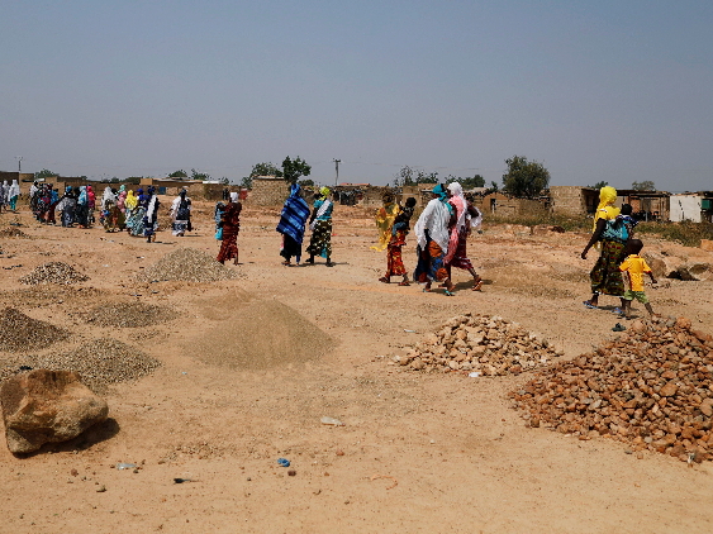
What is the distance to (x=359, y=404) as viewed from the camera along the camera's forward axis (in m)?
5.31

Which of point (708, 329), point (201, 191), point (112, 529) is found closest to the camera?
point (112, 529)

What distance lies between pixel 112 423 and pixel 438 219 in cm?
639

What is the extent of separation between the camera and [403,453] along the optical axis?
4327 millimetres

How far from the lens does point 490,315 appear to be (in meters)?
7.15

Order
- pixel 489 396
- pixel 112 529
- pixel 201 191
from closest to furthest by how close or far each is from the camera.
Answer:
pixel 112 529 → pixel 489 396 → pixel 201 191

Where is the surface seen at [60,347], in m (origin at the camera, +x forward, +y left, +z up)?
(6.49, 3.01, -0.82)

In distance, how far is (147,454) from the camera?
4.30 metres

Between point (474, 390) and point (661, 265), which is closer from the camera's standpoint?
point (474, 390)

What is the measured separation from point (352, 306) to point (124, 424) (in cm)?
434

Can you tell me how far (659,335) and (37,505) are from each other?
183 inches

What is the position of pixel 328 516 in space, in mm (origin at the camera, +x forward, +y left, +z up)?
(3481, 152, -1360)

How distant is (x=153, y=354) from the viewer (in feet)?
21.3

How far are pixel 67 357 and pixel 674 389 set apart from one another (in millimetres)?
5165

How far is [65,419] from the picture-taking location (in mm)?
4192

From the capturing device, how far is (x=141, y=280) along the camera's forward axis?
34.7 feet

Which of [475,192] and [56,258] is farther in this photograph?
[475,192]

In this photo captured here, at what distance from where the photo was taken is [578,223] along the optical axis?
29598 millimetres

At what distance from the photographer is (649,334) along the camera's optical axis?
17.4 ft

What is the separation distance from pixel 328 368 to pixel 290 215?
6277mm

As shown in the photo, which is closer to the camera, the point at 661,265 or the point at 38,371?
the point at 38,371

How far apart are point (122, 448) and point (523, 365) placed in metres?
3.65

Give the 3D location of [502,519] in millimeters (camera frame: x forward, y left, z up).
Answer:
(3477, -789, -1370)
